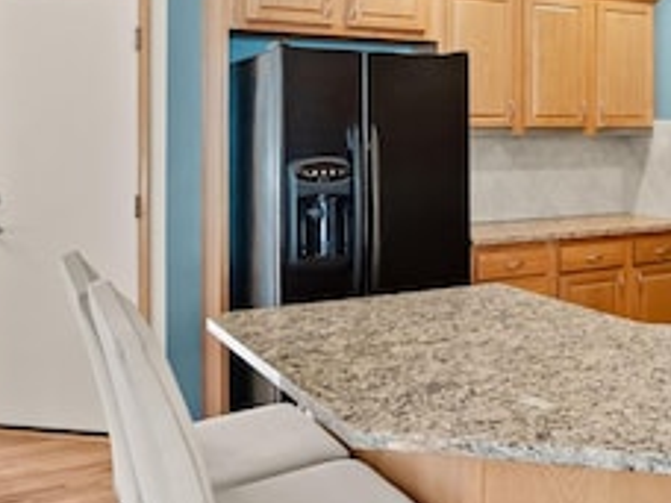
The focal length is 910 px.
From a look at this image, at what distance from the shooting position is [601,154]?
517cm

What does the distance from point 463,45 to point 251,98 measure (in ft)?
3.61

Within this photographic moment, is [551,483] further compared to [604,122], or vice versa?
[604,122]

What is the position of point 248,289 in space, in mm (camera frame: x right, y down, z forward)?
(-342, 153, 4135)

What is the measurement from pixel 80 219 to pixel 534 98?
227 centimetres

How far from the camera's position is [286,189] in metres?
3.68

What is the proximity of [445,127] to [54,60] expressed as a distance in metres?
1.93

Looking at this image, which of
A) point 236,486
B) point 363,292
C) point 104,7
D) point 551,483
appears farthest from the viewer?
point 104,7

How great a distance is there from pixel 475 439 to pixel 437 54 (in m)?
3.08

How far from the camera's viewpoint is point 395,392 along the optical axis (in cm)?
164

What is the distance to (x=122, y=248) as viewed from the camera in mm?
4583

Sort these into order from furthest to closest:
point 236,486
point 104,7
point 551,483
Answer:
1. point 104,7
2. point 236,486
3. point 551,483

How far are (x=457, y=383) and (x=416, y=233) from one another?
2243 mm

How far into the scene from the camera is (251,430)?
218 cm

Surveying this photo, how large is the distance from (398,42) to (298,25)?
519mm

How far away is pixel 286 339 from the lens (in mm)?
2154

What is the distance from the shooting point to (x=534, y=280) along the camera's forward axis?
4354mm

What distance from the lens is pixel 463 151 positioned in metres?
3.96

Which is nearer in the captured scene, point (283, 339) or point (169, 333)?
point (283, 339)

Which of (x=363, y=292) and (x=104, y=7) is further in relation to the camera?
(x=104, y=7)

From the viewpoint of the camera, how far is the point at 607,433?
133 centimetres

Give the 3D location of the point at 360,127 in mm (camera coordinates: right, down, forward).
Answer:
(115, -507, 3744)

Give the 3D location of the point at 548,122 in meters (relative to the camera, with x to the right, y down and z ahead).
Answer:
(1.12, -0.68, 4.66)
